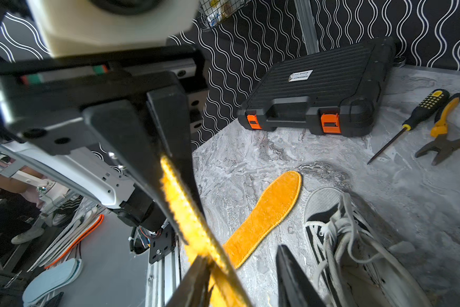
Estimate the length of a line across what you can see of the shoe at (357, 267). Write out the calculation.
Physical size ≈ 7.9 cm
Edges: (328, 290), (384, 247)
Apparent size = √((384 - 328)² + (290 - 247)²) = 71 px
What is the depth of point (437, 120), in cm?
32.1
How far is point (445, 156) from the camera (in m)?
0.285
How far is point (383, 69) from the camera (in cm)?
39.1
